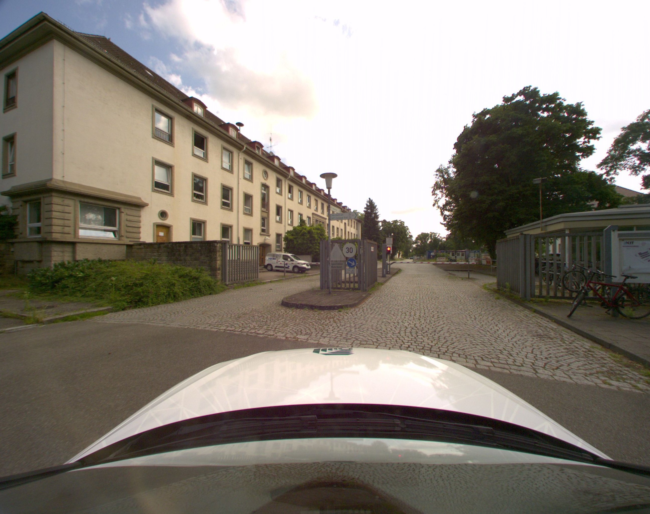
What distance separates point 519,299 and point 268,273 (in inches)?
650

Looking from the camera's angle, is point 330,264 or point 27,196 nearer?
point 330,264

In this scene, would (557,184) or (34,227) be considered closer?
(34,227)

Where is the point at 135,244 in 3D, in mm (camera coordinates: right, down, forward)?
(-11521, -634, 14443)

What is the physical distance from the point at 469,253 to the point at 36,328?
6112 cm

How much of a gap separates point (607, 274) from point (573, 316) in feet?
4.53

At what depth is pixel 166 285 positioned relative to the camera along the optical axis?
9.43 meters

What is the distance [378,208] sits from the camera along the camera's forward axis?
70.7m

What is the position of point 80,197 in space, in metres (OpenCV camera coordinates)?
(-12.79, -2.93, 12.49)

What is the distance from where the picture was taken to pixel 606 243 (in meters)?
6.06

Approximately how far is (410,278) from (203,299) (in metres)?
12.4

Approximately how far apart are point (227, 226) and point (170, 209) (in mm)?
5626

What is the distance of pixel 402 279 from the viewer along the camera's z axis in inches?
610

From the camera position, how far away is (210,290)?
1114 cm

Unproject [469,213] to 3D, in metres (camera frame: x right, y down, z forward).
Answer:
(14.45, -4.25, 25.08)

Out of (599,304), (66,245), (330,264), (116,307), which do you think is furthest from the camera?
(66,245)

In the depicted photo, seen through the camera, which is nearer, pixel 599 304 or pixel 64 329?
pixel 64 329

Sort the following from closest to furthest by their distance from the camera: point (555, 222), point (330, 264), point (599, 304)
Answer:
point (599, 304) → point (330, 264) → point (555, 222)

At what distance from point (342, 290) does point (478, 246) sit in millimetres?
48013

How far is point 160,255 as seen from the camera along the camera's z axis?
13677 mm

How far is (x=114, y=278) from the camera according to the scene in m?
9.05

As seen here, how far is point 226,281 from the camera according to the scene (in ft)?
41.5

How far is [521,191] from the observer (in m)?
22.1
